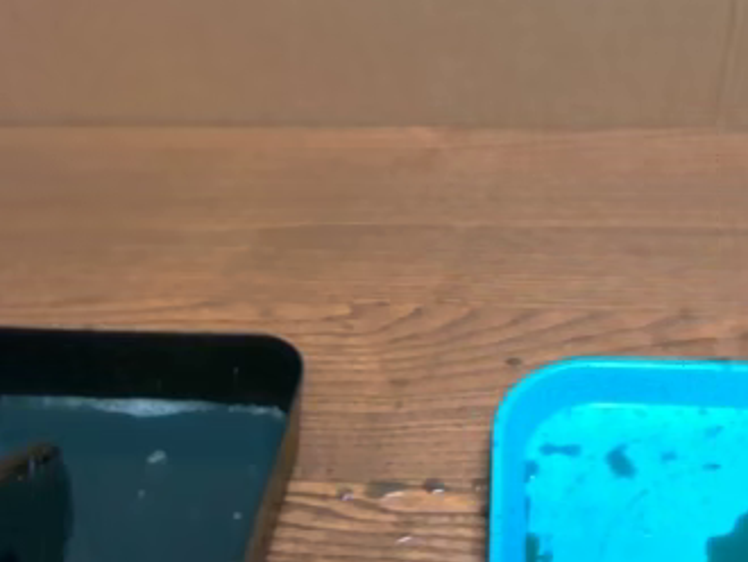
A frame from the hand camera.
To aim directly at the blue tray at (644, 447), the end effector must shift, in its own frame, down.
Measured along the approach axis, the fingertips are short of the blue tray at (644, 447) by 164mm.
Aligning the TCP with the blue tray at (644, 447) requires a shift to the right.
